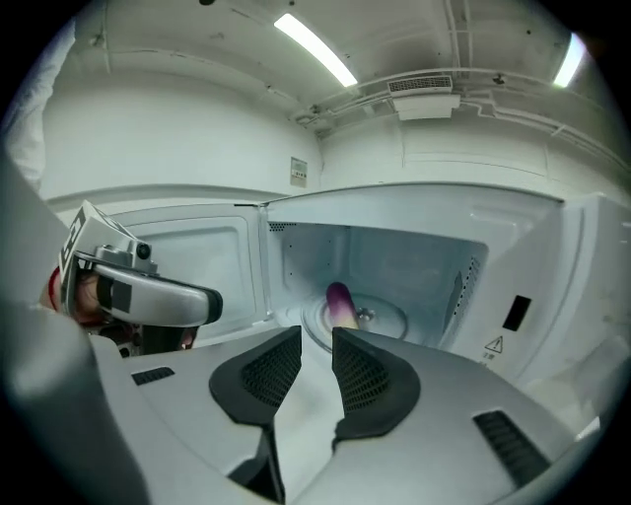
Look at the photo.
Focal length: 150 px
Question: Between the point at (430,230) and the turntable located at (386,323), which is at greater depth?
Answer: The turntable located at (386,323)

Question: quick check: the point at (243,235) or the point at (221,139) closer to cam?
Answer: The point at (243,235)

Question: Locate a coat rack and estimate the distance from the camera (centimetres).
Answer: No coat rack visible

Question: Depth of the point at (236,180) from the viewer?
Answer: About 184 cm

